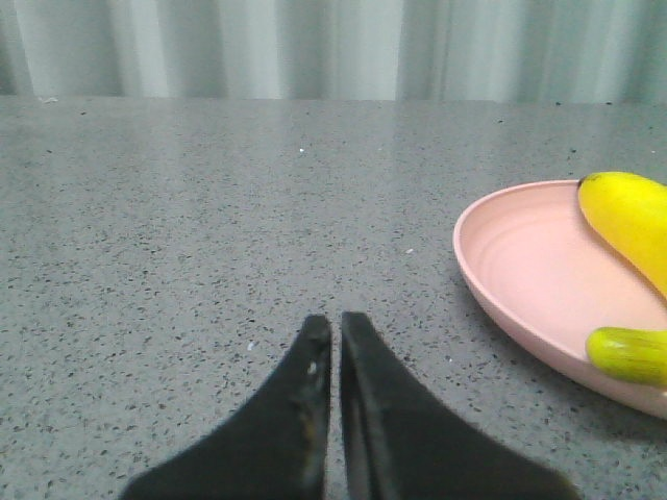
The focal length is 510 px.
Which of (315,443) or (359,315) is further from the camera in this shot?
(359,315)

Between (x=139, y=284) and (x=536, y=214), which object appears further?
(x=536, y=214)

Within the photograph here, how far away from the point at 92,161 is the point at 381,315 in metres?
0.317

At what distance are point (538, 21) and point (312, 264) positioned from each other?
50.2cm

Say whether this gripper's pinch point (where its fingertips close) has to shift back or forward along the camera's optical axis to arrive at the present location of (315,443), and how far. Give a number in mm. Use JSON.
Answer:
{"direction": "back", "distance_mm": 53}

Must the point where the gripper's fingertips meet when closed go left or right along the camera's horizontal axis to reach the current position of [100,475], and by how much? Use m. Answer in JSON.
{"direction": "left", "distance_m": 0.077}

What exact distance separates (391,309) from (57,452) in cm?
15.1

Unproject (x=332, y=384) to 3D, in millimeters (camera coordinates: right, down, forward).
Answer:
(-1, 63, 208)

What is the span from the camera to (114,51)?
65.7cm

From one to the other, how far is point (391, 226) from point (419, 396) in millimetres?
267

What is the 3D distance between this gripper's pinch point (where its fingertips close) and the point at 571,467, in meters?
0.113

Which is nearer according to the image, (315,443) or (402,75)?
(315,443)

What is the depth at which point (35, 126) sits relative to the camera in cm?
53.8

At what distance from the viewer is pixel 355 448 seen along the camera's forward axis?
0.085 meters

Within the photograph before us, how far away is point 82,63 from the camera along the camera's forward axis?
2.178 ft

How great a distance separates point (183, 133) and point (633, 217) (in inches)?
16.14

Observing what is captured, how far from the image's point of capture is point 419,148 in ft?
1.621

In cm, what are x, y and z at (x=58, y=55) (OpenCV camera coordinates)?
(-35.0, -22.1, 66.0)

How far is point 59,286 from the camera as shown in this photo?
0.271 m

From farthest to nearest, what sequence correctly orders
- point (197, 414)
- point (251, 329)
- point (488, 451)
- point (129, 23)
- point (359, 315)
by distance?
1. point (129, 23)
2. point (251, 329)
3. point (197, 414)
4. point (359, 315)
5. point (488, 451)

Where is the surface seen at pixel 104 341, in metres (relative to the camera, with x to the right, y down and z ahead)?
(-0.103, 0.050, 0.232)

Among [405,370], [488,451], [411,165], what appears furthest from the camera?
[411,165]

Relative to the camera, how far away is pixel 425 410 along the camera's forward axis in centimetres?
7.2

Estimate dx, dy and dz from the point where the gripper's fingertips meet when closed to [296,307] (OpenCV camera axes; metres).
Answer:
(-0.018, 0.006, 0.141)

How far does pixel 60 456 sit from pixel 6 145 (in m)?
0.401

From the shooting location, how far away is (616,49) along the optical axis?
637 millimetres

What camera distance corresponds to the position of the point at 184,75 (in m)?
0.670
